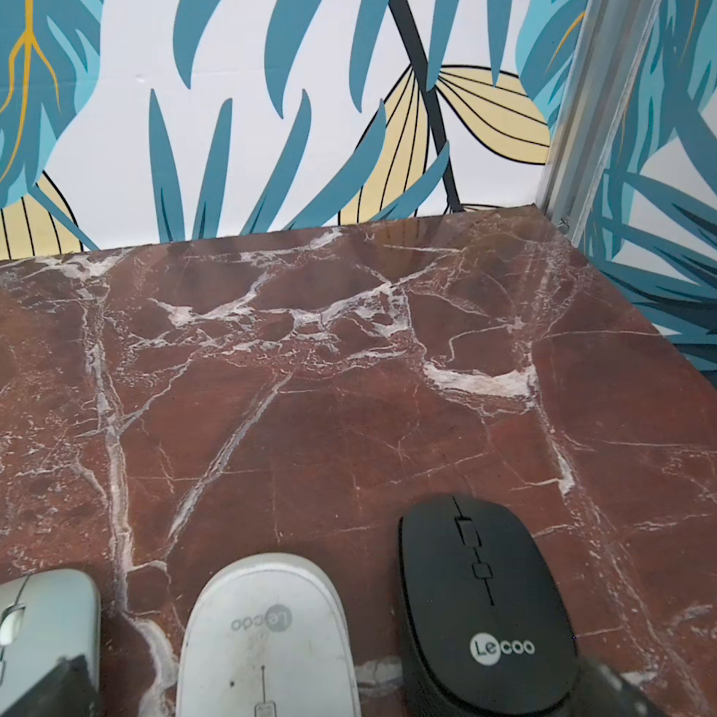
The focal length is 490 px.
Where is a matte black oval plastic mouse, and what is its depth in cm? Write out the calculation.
Position in the image: (487, 627)
Endpoints: (403, 643), (575, 640)
Span in pixels = sqrt((575 - 403)^2 + (643 - 640)^2) = 172 px
Real span ≈ 5.7 cm
Distance = focal length * real span / span in pixels = 490 * 5.7 / 172 = 16.2 cm
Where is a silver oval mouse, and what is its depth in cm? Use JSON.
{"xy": [30, 624], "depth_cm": 17.6}
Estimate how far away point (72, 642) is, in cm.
17.2
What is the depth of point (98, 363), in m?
0.303
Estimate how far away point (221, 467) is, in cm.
24.9
